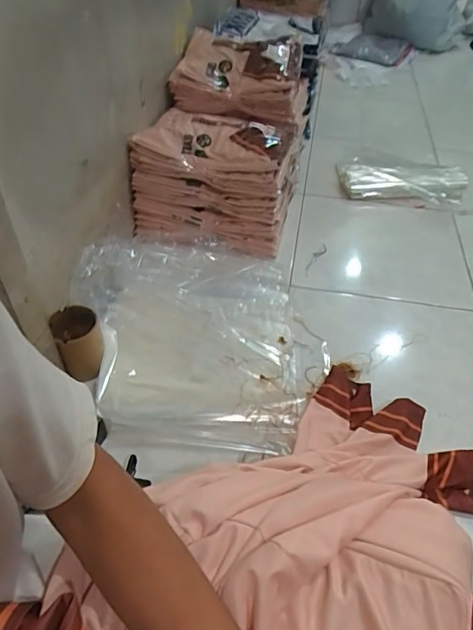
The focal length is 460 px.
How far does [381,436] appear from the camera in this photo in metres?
0.718

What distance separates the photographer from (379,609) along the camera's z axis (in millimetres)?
417

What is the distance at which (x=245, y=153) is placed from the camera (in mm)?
958

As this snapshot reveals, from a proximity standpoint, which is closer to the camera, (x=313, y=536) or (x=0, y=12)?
(x=313, y=536)

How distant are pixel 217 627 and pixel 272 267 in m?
0.717

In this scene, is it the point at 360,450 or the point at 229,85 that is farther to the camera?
the point at 229,85

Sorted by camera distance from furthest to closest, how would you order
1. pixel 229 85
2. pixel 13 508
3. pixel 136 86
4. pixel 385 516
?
pixel 229 85 → pixel 136 86 → pixel 385 516 → pixel 13 508

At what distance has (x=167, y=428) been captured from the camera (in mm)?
712

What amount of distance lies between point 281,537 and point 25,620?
22.4cm

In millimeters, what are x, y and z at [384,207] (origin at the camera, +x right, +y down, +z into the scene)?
(405, -293, 1255)

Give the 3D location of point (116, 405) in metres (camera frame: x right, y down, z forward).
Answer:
(-0.192, 0.146, 0.740)

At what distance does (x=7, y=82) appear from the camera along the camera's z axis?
567mm

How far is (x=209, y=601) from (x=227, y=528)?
0.076 metres

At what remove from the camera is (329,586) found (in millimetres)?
430

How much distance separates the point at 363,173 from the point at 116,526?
1125 millimetres

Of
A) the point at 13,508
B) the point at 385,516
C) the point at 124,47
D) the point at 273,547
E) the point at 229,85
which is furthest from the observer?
the point at 229,85

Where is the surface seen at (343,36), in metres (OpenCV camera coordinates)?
(0.550, -1.436, 2.374)

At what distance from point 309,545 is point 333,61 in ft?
6.755

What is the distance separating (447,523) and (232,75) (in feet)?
3.491

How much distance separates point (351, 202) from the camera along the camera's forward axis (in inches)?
49.88

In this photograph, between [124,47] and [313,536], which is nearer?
[313,536]

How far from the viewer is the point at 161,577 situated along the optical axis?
374 mm

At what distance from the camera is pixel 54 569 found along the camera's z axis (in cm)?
40.0
